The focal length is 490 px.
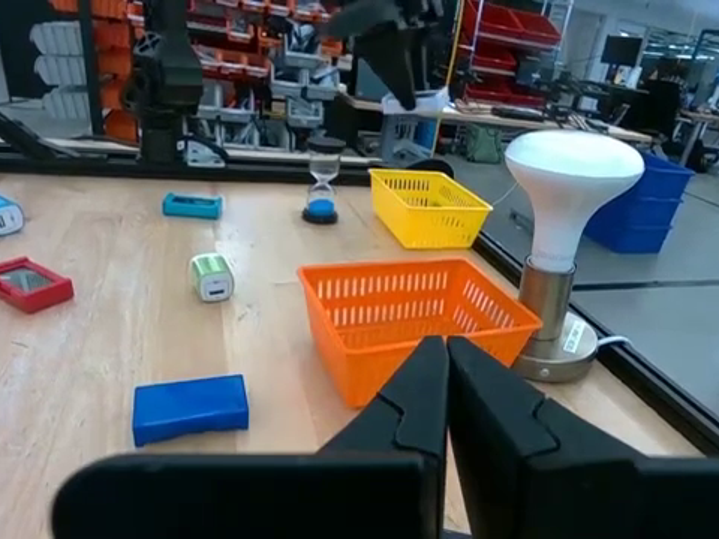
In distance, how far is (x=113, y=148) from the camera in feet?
2.33

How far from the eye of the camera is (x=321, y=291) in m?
0.38

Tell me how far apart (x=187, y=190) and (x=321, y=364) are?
0.40 m

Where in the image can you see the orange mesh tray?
(417, 318)

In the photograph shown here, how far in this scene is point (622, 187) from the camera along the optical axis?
30.8cm

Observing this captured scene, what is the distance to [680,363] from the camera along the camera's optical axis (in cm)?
189.2

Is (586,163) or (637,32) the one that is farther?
(637,32)

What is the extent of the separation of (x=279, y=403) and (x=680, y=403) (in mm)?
285

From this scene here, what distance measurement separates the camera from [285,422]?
303 millimetres

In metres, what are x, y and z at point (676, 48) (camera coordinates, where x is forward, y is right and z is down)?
(4.195, 2.889, -2.016)

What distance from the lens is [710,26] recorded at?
4023 mm

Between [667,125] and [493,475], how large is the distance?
525.2cm

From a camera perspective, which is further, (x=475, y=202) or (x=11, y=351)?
(x=475, y=202)

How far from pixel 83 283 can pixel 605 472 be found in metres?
0.46

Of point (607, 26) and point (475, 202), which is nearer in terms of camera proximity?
point (475, 202)

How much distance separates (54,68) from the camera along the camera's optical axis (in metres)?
2.69

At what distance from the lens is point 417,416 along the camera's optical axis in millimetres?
67

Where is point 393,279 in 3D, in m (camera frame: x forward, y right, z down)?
(0.397, 0.028, 0.008)
